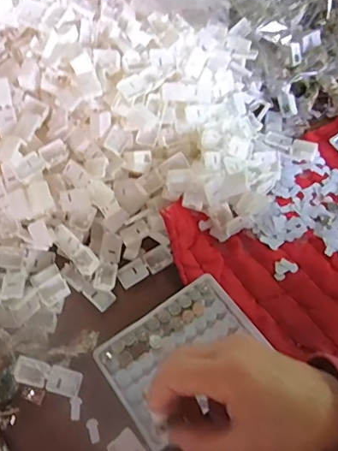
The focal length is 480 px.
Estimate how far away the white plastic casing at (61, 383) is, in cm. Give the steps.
Opposite edges: (46, 374), (81, 385)
Actual span ≈ 3.0 cm
Span in the image = √((81 − 46)² + (385 − 374)²) = 37 px
Distance = focal length × actual span ÷ span in the image = 480 × 3.0 ÷ 37 = 38.9 cm
